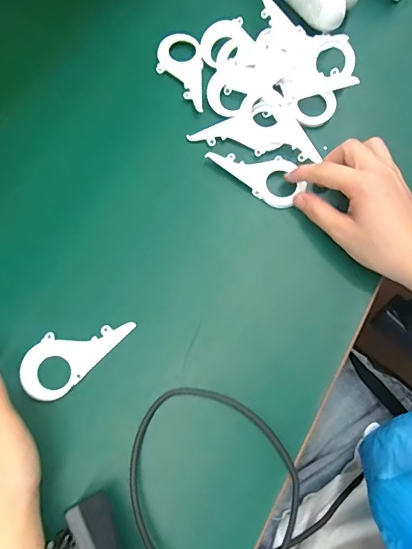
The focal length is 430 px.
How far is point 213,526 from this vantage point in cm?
33.1

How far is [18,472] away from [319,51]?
0.446 meters

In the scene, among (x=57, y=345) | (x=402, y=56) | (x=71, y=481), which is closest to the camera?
(x=71, y=481)

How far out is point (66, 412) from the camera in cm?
33.2

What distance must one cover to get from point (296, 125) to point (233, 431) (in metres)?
0.278

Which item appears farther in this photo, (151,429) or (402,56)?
(402,56)

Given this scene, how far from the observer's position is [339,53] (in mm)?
419

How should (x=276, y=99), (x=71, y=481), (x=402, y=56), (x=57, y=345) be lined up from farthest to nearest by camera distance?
(x=402, y=56) > (x=276, y=99) > (x=57, y=345) > (x=71, y=481)

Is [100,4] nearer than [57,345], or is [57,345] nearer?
[57,345]

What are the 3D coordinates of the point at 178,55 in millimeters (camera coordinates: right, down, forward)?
(-28, -222, 433)

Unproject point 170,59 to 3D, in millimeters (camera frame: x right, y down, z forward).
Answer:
(-36, -216, 431)

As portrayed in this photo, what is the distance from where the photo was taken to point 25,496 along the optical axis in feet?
0.915

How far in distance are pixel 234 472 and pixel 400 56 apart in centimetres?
45.1

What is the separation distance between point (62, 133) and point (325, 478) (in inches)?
16.98

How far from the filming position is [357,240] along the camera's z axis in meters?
0.347

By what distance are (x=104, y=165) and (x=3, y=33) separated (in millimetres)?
199

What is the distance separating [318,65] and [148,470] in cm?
40.6

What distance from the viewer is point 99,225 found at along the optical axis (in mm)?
387

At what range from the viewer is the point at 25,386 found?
33.7cm

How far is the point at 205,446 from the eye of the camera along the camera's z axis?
34.2 centimetres

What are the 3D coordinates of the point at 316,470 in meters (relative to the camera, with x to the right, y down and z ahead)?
(0.113, 0.200, 0.437)

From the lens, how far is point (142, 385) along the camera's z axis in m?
0.347
